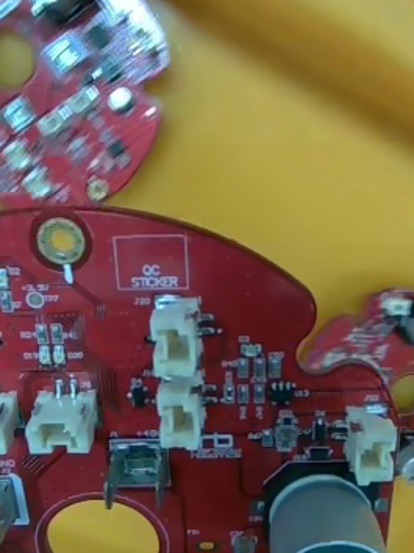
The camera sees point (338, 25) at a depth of 156 millimeters.
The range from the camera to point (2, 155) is 212 millimeters.
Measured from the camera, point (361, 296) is 244 millimeters away.
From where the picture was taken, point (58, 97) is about 208 millimeters away.
